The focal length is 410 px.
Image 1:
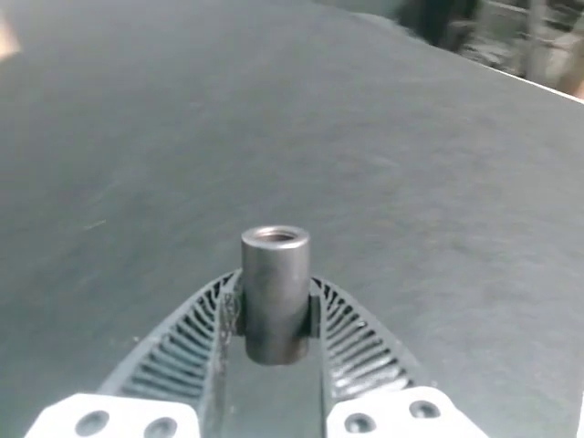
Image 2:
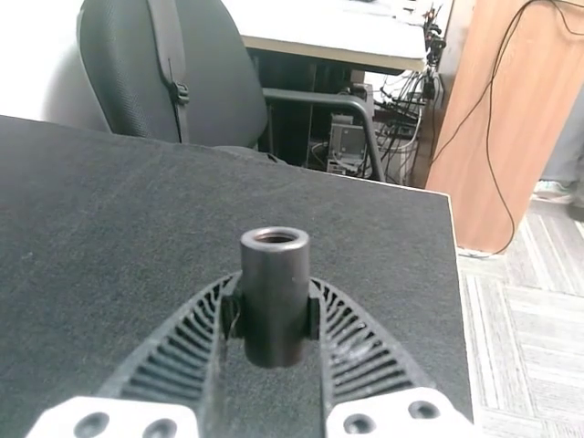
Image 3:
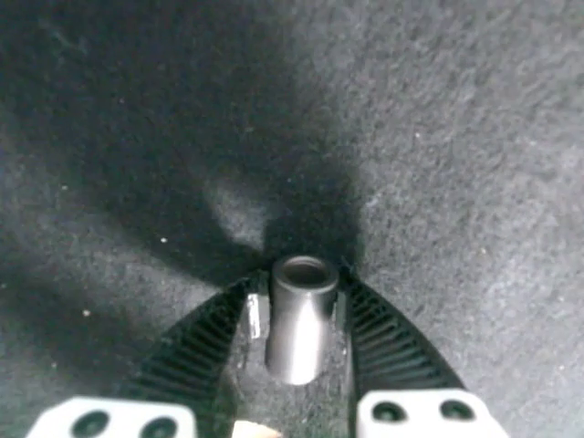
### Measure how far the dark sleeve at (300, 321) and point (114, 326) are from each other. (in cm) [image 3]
7 cm

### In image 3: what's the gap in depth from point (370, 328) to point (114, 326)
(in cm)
5 cm

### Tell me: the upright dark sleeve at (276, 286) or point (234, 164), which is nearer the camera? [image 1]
the upright dark sleeve at (276, 286)

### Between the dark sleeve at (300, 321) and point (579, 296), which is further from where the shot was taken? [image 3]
point (579, 296)

